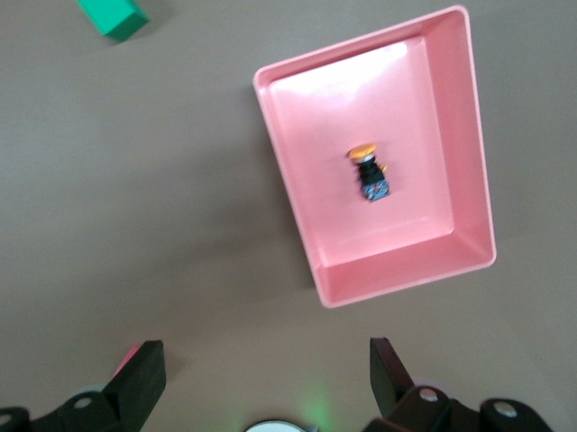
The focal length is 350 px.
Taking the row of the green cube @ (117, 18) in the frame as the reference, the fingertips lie below it.
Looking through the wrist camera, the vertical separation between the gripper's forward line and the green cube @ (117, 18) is 0.267 m up.
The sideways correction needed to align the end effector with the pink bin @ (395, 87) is 0.160 m to the right.
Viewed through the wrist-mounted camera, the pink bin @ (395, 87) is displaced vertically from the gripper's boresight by 0.203 m up.
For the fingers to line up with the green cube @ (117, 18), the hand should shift 0.193 m to the left.
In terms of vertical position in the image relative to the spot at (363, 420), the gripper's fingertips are further up.
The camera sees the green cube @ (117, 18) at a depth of 0.411 m.
